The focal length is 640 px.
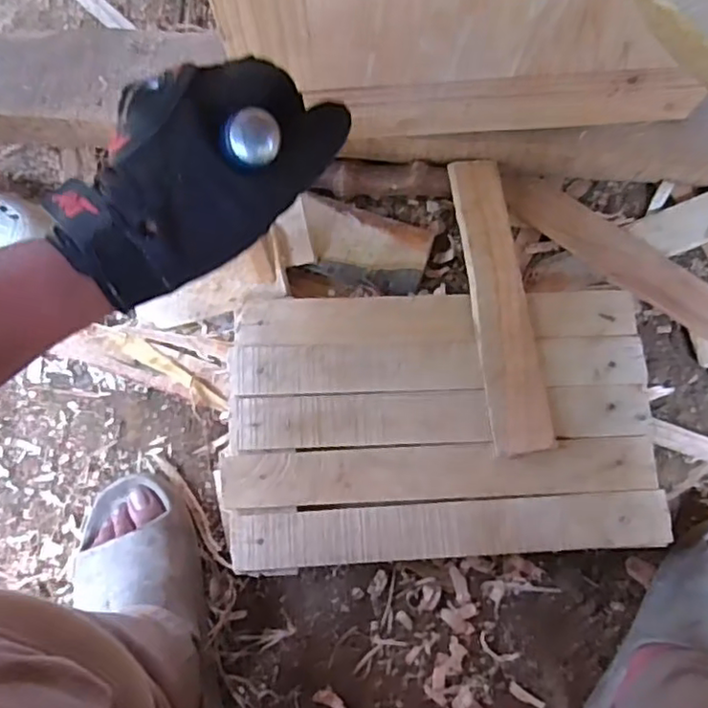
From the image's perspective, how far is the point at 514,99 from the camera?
64.8cm

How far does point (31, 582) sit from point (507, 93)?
710 mm

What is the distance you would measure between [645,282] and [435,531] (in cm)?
36.1

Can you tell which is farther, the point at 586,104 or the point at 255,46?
the point at 586,104

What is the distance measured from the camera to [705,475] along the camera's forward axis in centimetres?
69.5

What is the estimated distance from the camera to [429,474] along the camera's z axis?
637mm

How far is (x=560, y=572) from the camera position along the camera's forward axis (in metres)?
0.67

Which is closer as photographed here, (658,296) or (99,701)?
(99,701)

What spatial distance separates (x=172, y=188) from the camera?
11.36 inches

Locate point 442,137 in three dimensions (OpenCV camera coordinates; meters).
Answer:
(0.098, -0.239, 0.706)

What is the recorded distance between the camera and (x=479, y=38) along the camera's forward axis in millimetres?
569

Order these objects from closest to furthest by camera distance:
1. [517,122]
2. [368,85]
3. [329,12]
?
1. [329,12]
2. [368,85]
3. [517,122]

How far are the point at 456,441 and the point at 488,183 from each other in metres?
0.30

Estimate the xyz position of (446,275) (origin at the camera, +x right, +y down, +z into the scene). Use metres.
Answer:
(0.107, -0.091, 0.739)

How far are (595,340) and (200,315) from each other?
16.99 inches

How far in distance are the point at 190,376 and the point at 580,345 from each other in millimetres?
425

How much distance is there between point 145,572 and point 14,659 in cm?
37.9

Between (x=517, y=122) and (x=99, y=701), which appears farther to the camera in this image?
(x=517, y=122)

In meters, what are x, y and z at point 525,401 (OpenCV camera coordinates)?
(0.174, 0.048, 0.646)

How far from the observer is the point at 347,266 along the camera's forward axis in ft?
2.39

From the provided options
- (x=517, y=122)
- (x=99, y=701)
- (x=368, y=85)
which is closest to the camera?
(x=99, y=701)

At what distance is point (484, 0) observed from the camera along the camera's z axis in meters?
0.52

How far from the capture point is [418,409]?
65.4 cm
